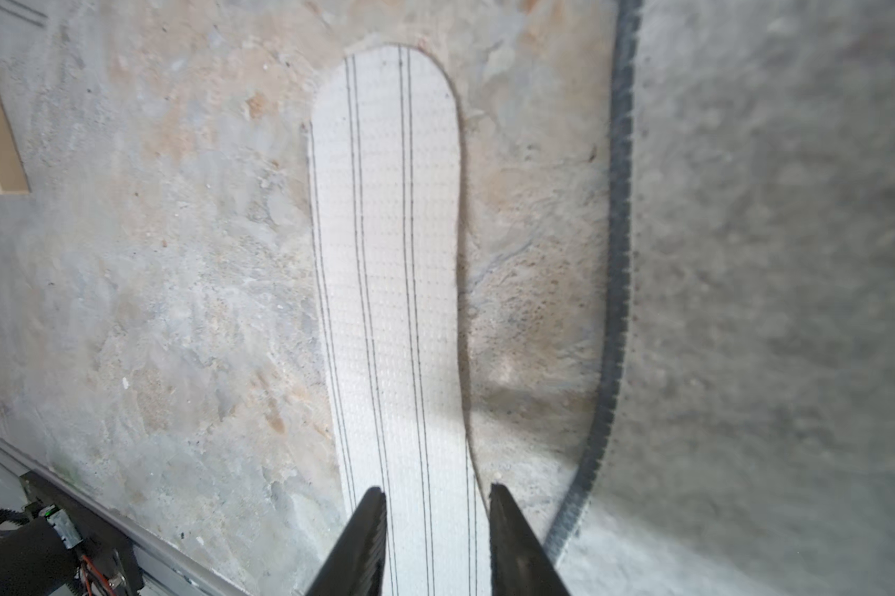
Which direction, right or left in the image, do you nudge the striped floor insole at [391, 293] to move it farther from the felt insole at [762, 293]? Left.
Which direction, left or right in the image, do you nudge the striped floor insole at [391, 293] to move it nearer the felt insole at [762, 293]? Right.
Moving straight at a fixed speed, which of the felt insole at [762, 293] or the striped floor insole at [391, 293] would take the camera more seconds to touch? The striped floor insole.
